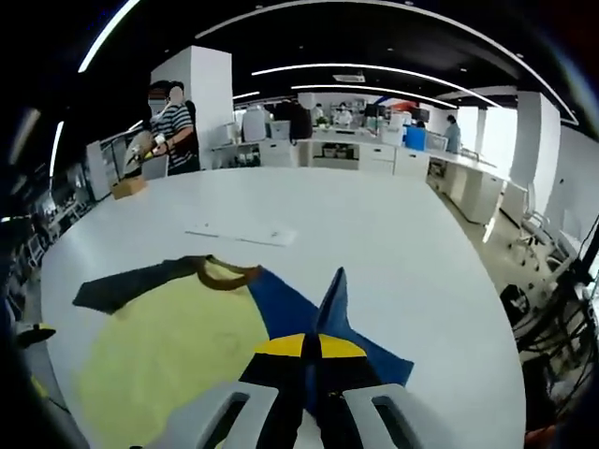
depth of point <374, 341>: 0.22 metres.
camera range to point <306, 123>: 1.99 metres.
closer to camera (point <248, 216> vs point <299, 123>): Point <248, 216>.
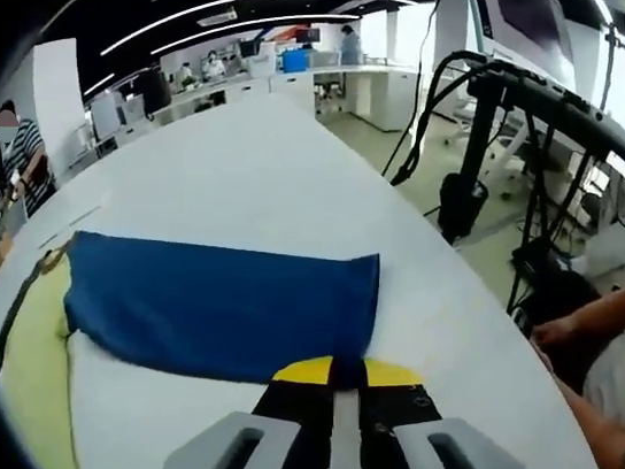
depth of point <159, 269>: 0.17 metres.
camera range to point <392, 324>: 0.12 metres.
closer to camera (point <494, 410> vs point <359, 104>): Point <494, 410>.
